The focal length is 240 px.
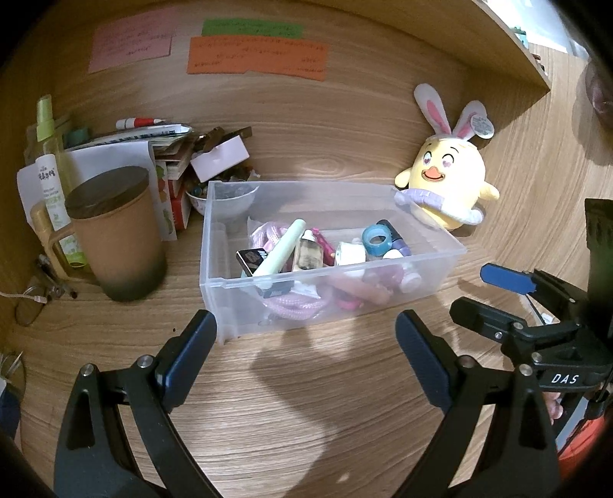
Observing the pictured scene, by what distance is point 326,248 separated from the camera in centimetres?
28.6

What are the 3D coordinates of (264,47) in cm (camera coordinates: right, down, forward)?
(-6.0, -29.1, 24.6)

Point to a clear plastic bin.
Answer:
(422, 264)

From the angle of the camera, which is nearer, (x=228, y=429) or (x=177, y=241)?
(x=228, y=429)

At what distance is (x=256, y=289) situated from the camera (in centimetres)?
14.9

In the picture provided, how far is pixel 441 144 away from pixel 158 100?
46.3 centimetres

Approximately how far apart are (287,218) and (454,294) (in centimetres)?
24.9

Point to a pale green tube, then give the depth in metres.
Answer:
[282,249], 0.194 metres

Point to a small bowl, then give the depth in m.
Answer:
(231, 202), 0.274 m

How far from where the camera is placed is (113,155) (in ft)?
0.525

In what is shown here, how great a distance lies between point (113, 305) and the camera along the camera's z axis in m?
0.180

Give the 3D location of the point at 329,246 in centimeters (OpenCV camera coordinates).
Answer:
(2.9, -0.2, 29.2)

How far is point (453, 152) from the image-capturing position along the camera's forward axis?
318mm

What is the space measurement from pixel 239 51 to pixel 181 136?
0.167 metres

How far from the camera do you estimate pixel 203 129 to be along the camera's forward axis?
0.299 metres

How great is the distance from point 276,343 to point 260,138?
11.68 inches

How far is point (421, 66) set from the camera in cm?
30.7

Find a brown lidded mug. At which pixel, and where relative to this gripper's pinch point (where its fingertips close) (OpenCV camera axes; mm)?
(115, 234), offset (-156, -46, 15)

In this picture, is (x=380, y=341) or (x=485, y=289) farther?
(x=485, y=289)

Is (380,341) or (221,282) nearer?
(221,282)

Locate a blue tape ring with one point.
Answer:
(377, 239)

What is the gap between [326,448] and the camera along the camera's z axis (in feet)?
0.396
